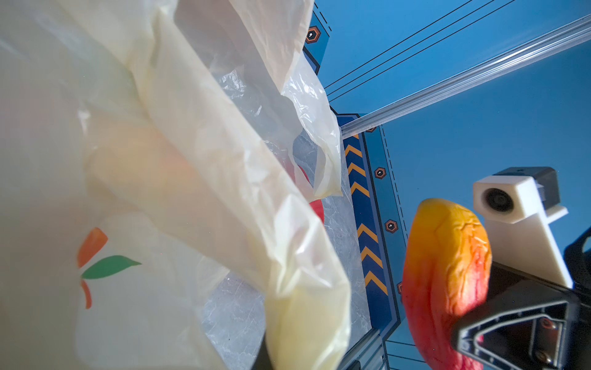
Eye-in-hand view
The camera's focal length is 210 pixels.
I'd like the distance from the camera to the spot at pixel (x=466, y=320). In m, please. It's 0.133 m away.
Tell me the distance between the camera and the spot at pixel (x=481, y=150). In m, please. 0.648 m, roughly.
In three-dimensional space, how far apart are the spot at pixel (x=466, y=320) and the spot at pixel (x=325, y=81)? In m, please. About 0.686 m, straight-line.
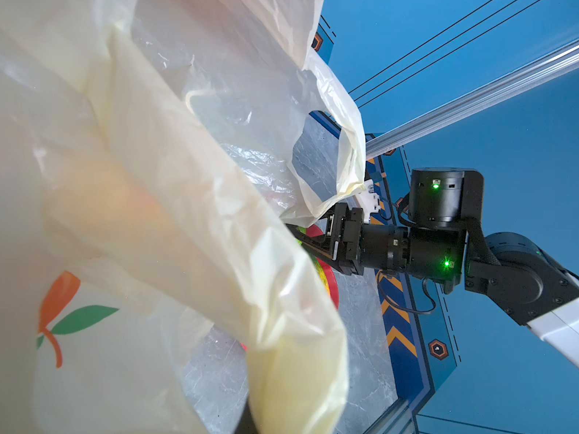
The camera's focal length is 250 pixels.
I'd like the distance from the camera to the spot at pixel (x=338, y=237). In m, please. It's 0.311 m away.
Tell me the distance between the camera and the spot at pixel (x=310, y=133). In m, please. 0.659 m, roughly.
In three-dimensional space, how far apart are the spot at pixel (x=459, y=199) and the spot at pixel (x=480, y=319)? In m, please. About 0.545 m, straight-line.
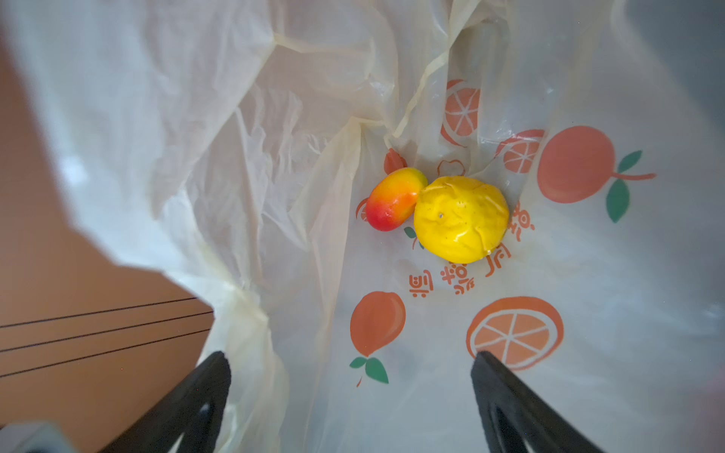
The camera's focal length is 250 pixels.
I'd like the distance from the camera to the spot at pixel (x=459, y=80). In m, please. It's 0.261 m away.
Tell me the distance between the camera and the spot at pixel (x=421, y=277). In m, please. 0.240 m, roughly.
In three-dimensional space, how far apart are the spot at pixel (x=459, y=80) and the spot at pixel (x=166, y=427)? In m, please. About 0.311 m, straight-line.
